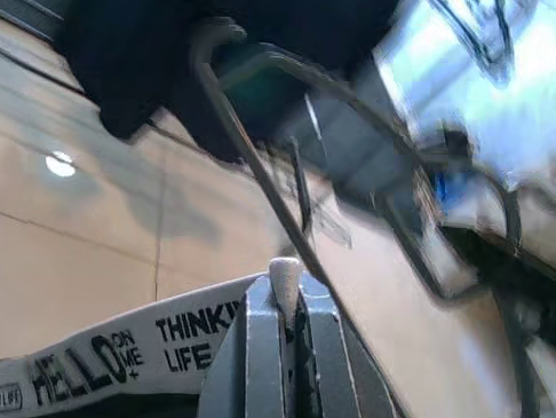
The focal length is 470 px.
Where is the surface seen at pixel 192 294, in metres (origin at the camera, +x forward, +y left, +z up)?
(0.126, 0.024, -0.024)

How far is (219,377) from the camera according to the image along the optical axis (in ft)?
0.240

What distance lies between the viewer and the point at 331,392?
69 mm

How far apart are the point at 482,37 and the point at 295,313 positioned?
3.440 ft

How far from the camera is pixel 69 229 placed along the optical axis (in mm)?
910

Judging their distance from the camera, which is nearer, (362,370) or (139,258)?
(362,370)

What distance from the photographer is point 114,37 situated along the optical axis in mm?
831

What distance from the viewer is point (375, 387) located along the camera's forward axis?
0.239 ft

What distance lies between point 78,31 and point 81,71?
7.8cm

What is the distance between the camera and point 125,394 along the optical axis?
0.149 metres

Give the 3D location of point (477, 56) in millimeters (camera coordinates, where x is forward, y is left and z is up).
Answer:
(986, -410, 313)

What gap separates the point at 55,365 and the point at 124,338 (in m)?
0.052

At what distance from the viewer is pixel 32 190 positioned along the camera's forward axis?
909mm

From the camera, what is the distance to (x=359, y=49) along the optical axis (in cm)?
87.5

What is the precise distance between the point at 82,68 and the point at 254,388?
0.965 metres

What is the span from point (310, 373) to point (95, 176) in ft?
3.477

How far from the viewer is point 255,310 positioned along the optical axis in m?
0.087

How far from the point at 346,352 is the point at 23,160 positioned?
1.025 meters

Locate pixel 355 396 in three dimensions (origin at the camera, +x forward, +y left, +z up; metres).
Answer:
(0.070, -0.012, -0.028)
